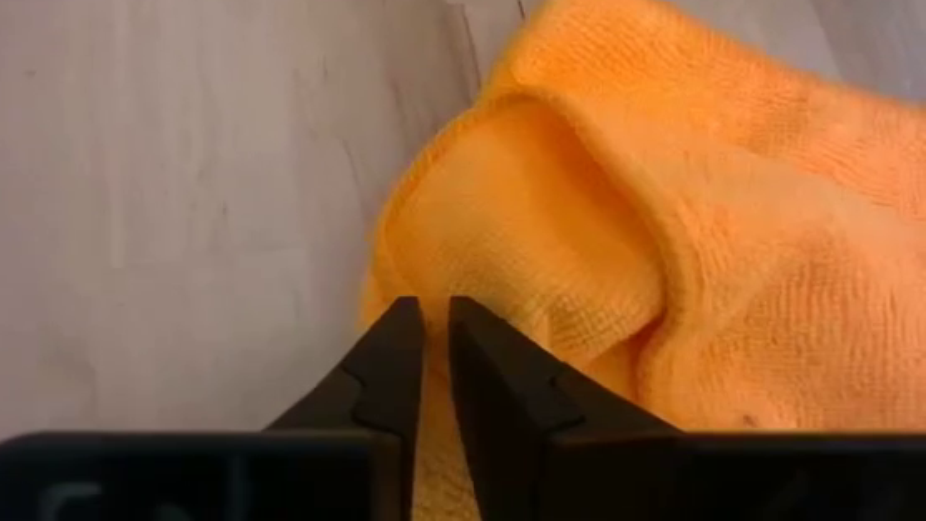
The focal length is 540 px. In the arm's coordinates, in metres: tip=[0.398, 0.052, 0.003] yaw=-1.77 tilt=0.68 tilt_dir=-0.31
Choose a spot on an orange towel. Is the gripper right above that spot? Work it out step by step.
Orange towel: at (665, 202)
Where the gripper would land: (430, 325)
Gap right in the picture ~ 0.044 m
Gap up in the picture ~ 0.022 m
Picture right, in the arm's axes = (cos(yaw), sin(yaw)) = (cos(-1.77), sin(-1.77)) = (-0.198, -0.980)
Picture up, in the arm's axes = (-sin(yaw), cos(yaw)) = (0.980, -0.198)
Move = gap right * picture right + gap up * picture up = 0.044 * (-0.198, -0.980) + 0.022 * (0.980, -0.198) = (0.013, -0.047) m
Goal = tip + move = (0.398, 0.052) + (0.013, -0.047) = (0.411, 0.005) m
Distance to move = sqrt(0.013**2 + (-0.047)**2) = 0.049 m
Lined up (within 0.02 m)? 0.049 >= 0.02, so no
